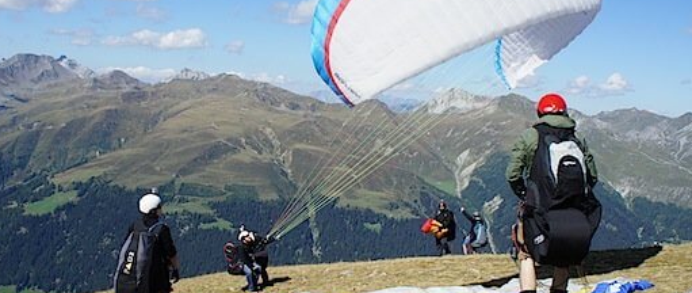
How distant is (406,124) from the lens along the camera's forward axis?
20509mm

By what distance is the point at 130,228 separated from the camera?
12.6 meters

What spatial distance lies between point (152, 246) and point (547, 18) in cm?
1072

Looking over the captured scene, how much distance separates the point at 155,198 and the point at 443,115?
12380 mm

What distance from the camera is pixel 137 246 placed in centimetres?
1244

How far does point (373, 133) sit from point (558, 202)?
49.3ft

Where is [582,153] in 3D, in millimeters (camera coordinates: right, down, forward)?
(3213, 99, 9808)

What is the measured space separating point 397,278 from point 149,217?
12614 millimetres

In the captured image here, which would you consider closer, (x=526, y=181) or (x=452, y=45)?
(x=526, y=181)

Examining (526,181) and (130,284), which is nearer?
(526,181)

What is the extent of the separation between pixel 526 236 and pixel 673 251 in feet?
50.8

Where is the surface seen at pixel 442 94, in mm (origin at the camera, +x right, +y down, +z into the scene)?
(2630, -1429, 19674)

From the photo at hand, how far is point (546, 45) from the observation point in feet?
69.0

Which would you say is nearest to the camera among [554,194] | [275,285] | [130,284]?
[554,194]

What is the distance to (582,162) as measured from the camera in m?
9.68

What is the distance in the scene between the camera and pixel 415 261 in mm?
27008

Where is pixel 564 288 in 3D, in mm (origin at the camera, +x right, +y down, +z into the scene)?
(3255, 2112, 10822)

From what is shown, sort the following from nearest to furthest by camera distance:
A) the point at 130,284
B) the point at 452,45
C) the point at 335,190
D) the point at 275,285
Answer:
the point at 130,284 < the point at 452,45 < the point at 335,190 < the point at 275,285

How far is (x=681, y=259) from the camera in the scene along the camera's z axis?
2178 centimetres

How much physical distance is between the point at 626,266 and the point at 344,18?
1090 cm

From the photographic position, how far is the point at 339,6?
18.5 m

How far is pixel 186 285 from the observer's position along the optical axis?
30.8 metres

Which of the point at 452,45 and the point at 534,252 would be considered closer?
the point at 534,252
